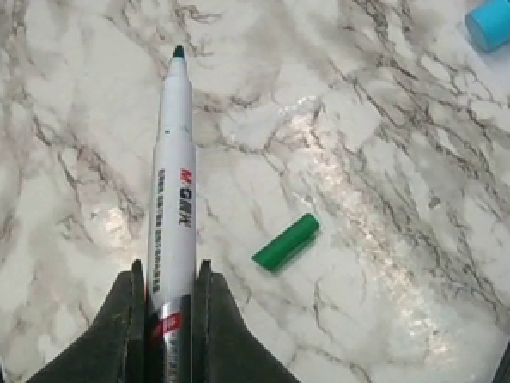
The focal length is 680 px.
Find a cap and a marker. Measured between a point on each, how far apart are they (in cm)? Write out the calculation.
Cap: at (299, 232), depth ≈ 38.0 cm
Marker: at (165, 210), depth ≈ 14.4 cm
Offset across the image ≈ 6.3 cm
Depth offset = 38.0 - 14.4 = 23.6 cm
Distance = √(offset across the image² + depth offset²) = √(6.3² + 23.6²) = 24.4 cm
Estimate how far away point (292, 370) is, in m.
0.360
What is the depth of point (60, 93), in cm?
48.8
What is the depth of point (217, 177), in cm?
42.0
